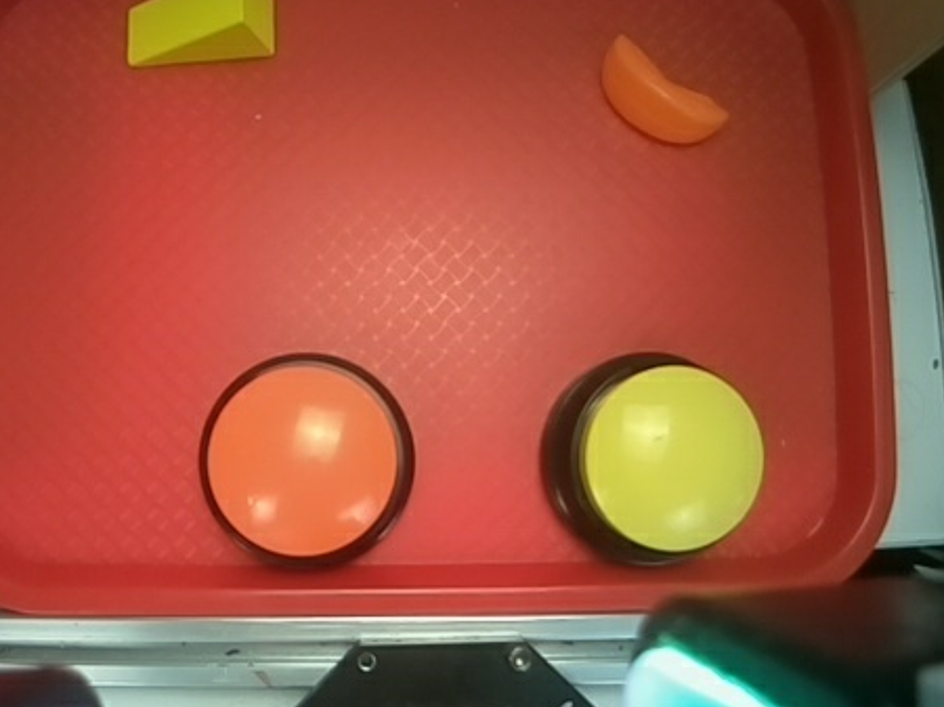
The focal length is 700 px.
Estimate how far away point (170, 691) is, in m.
0.28
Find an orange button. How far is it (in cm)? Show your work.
Position in the image: (303, 456)
Endpoints: (200, 460), (412, 460)
Size in pixels = 412 − 200 = 212 px
Real size ≈ 8.0 cm
Distance = focal length × real size ÷ size in pixels = 700 × 8.0 ÷ 212 = 26.4 cm
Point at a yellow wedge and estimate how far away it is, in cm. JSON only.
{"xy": [202, 17], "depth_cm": 28.6}
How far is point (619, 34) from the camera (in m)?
0.29
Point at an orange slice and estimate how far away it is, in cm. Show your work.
Position in the image: (657, 91)
Endpoints: (602, 62), (706, 137)
Size in pixels = √((706 − 602)² + (137 − 62)²) = 128 px
Real size ≈ 5.6 cm
Distance = focal length × real size ÷ size in pixels = 700 × 5.6 ÷ 128 = 30.6 cm
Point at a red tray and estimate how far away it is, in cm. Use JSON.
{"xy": [374, 263], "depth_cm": 29.4}
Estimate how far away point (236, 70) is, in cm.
29.8
